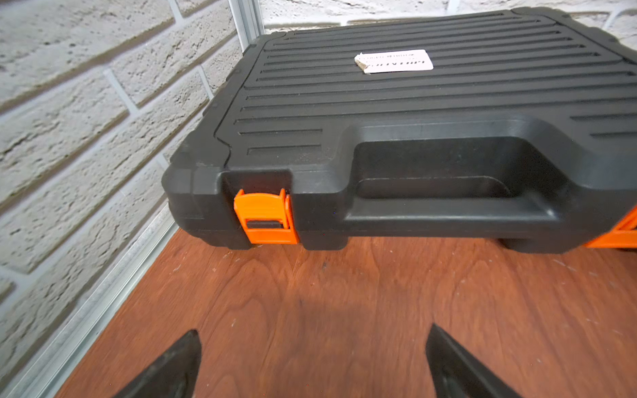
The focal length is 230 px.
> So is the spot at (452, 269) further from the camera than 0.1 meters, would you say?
Yep.
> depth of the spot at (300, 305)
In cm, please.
16.8 centimeters.
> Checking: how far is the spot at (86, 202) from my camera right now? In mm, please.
201 millimeters.
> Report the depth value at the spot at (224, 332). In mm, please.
163 millimeters.
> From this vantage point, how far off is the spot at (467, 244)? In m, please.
0.182 meters.
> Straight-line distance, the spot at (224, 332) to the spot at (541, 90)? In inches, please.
10.9 inches.
